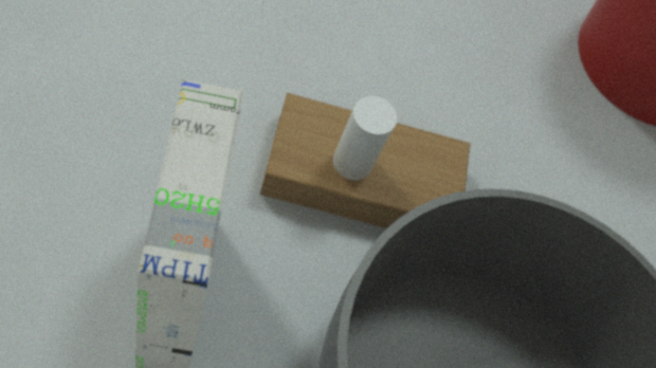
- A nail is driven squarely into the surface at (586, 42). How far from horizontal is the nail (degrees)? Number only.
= 4
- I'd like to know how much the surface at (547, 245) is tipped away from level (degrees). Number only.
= 87
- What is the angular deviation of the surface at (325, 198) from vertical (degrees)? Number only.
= 0
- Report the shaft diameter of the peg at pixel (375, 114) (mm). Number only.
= 14
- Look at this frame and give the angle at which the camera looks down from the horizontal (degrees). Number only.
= 60
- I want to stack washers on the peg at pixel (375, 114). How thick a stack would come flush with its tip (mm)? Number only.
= 31
